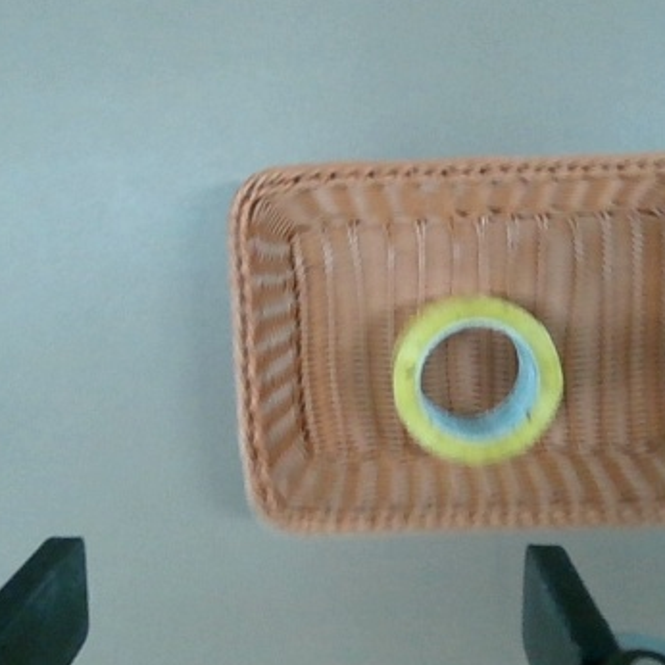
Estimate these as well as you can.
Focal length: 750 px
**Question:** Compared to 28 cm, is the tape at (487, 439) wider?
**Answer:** no

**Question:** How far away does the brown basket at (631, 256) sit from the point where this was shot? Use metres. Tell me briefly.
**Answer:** The range from the camera to the brown basket at (631, 256) is 0.543 m.

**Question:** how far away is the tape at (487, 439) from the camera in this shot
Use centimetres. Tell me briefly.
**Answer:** The z-distance from the camera to the tape at (487, 439) is 55.1 cm.

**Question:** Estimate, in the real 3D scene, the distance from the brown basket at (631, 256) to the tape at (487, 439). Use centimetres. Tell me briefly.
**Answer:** The brown basket at (631, 256) and the tape at (487, 439) sit about 17.0 cm from each other.

